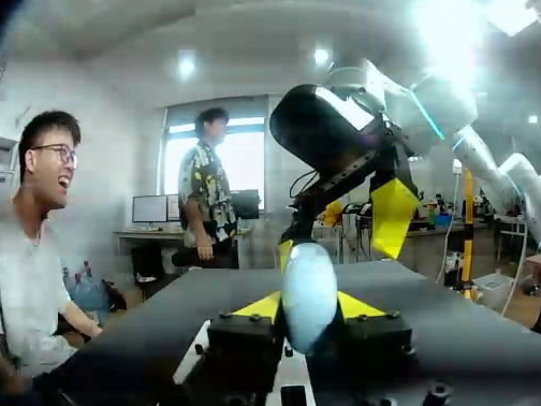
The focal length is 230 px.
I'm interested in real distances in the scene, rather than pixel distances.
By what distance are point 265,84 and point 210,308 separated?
282.1cm

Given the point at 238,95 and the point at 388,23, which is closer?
the point at 388,23

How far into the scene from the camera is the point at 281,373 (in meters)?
0.204

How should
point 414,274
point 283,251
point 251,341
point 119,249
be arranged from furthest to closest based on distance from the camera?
point 119,249 > point 414,274 > point 283,251 > point 251,341

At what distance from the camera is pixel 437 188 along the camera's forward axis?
2454 millimetres

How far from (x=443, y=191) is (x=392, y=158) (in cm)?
323.6

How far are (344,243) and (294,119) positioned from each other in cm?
241.7

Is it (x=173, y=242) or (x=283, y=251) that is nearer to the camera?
(x=283, y=251)

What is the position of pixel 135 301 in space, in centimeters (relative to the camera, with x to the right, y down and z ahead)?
(-150.9, 102.1, 196.7)

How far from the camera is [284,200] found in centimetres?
281.7

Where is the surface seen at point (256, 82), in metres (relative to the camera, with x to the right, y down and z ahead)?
(-0.235, -1.529, 2.590)

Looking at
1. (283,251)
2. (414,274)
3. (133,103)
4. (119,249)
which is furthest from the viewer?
(133,103)

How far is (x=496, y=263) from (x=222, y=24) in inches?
131.72

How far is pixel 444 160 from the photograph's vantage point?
2.448 meters

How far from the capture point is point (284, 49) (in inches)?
79.31

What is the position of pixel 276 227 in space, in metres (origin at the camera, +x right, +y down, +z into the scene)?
(0.071, 0.299, 2.800)

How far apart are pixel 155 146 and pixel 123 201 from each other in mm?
941

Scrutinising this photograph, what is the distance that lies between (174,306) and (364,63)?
55.7 centimetres

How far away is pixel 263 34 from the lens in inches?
70.46

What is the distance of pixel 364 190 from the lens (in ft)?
8.956

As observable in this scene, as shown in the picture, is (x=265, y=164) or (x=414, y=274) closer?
(x=414, y=274)

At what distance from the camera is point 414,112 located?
0.263 metres

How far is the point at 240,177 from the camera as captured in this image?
295.9cm
